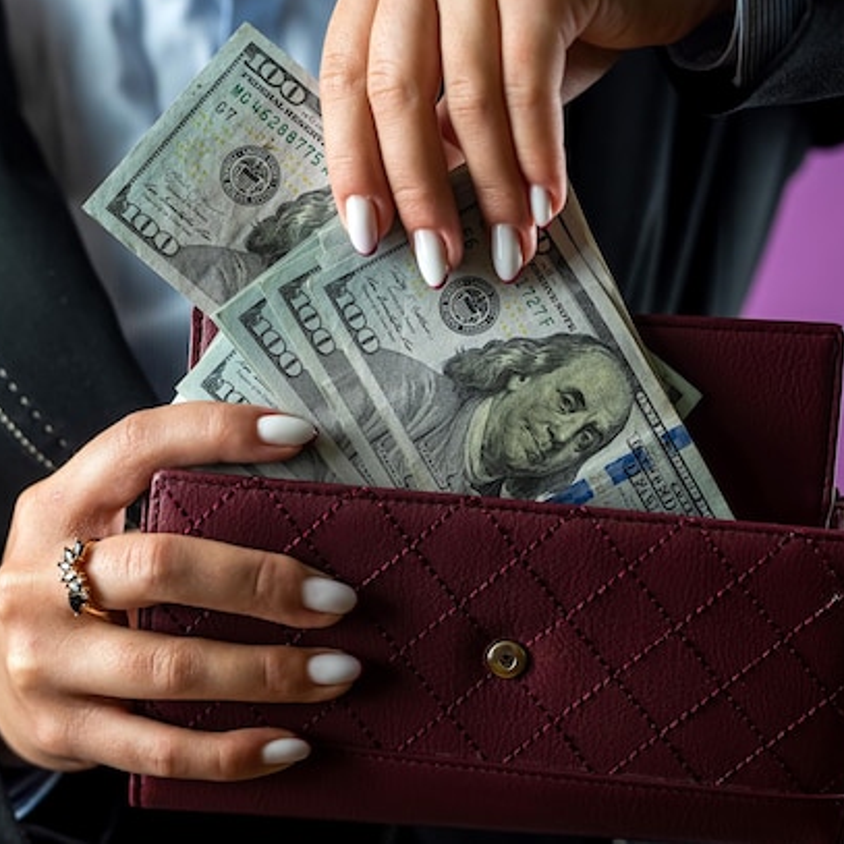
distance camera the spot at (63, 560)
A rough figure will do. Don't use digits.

Fifty-six centimetres

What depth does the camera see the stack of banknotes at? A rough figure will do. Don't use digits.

Fifty-five centimetres

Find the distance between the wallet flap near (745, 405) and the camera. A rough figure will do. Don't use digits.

Fifty-six centimetres

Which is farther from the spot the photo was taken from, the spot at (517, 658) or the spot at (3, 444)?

The spot at (3, 444)

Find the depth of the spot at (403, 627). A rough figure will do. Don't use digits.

Fifty-five centimetres

